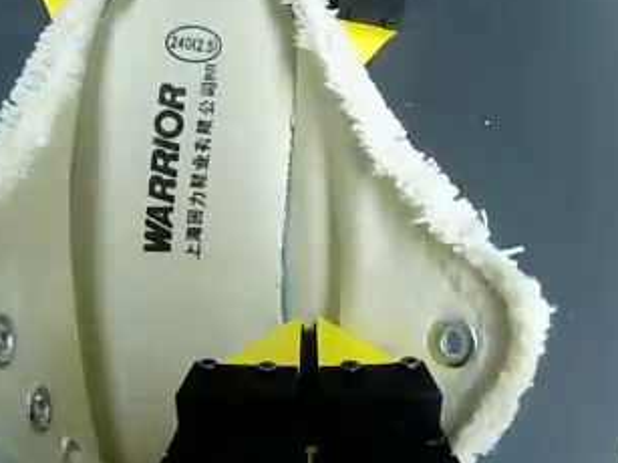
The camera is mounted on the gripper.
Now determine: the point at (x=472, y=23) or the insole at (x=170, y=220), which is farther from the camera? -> The point at (x=472, y=23)
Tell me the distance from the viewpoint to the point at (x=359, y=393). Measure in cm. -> 7.2cm
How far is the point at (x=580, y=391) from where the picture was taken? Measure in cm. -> 19.8cm
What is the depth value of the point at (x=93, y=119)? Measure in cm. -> 10.7cm
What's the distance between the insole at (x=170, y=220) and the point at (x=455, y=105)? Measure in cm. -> 12.1cm
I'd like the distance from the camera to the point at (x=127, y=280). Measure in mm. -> 112mm
